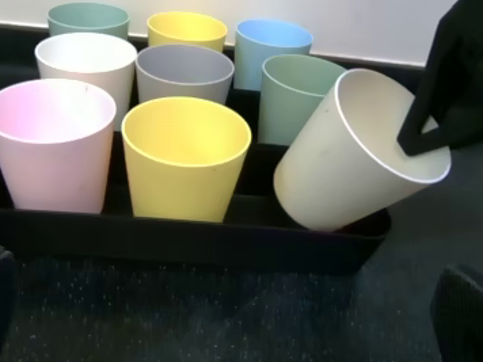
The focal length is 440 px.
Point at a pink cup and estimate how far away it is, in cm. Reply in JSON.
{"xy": [46, 115], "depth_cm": 28.3}
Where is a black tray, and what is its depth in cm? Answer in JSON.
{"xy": [258, 242], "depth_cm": 26.0}
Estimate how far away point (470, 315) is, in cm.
7.8
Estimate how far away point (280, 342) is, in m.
0.244
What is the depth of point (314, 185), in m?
0.253
